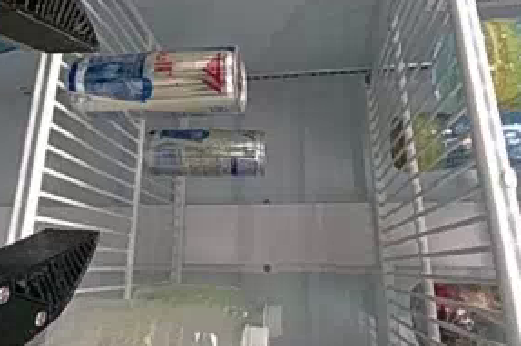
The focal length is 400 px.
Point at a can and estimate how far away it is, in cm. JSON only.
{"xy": [187, 153], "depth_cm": 42.9}
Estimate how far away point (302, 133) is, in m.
0.602
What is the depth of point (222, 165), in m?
0.430
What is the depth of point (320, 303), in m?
0.528
